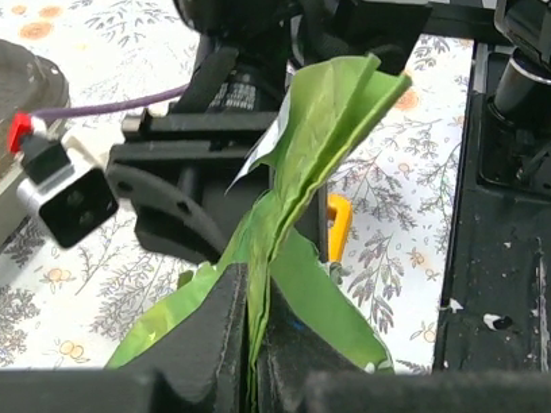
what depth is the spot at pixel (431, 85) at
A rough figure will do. 54 cm
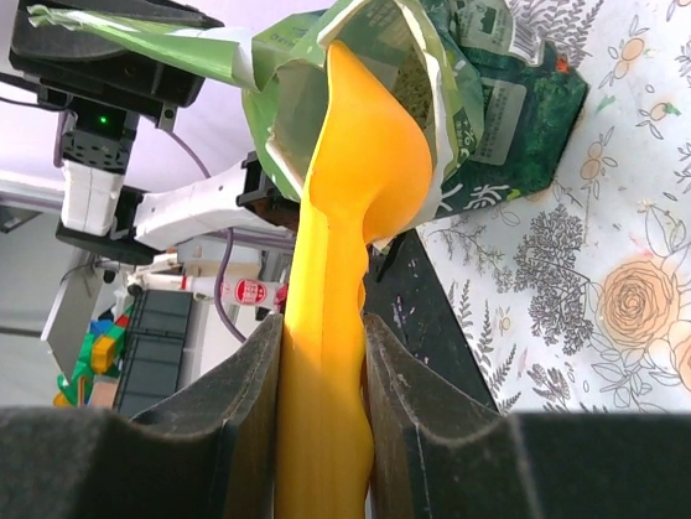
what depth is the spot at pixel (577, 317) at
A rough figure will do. 25 cm
